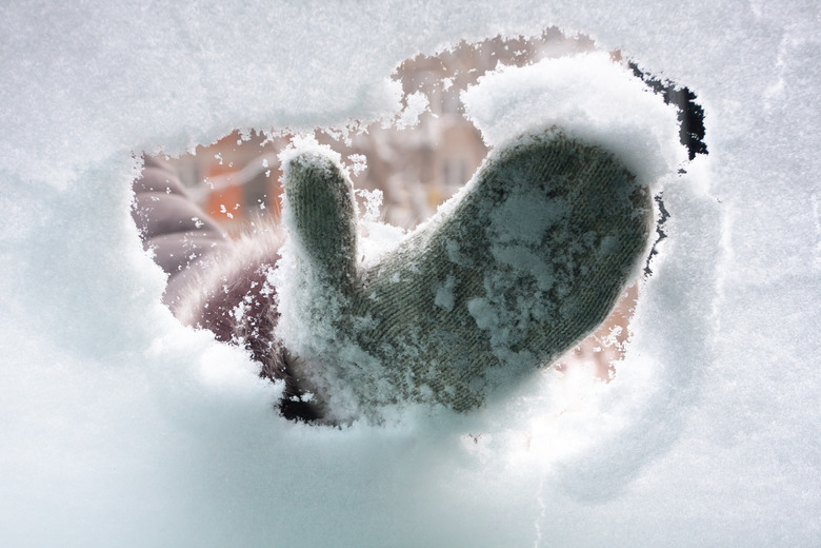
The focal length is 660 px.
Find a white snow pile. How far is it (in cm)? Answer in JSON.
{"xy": [581, 111], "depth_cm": 28.5}
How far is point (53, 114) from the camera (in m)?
0.314
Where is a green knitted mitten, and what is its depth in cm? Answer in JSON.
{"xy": [460, 277], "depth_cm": 32.0}
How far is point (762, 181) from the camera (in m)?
0.318
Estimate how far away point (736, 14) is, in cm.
30.0
